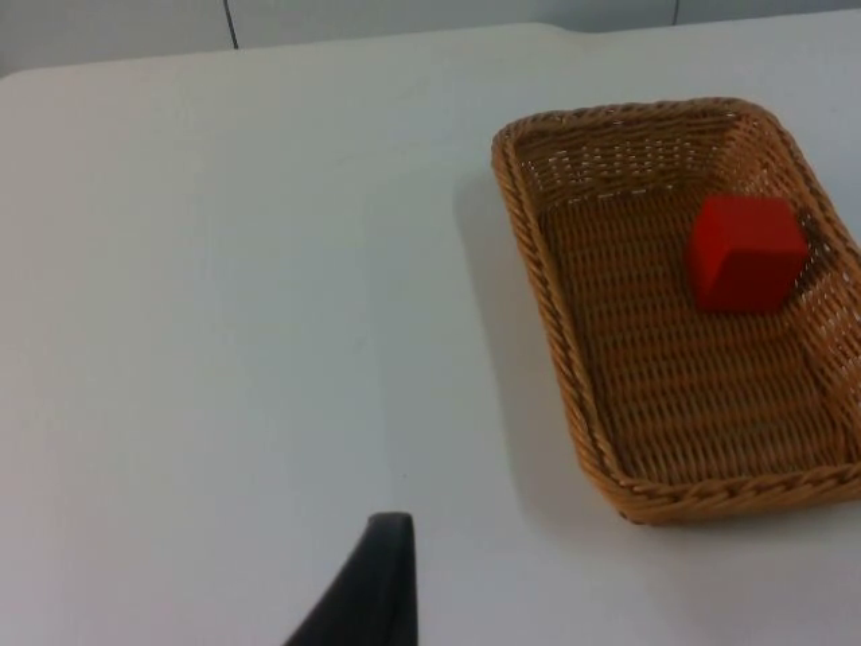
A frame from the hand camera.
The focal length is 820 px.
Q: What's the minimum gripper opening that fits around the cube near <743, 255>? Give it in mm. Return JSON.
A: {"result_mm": 72}
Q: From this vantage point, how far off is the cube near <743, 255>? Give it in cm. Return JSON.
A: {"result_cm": 47.4}
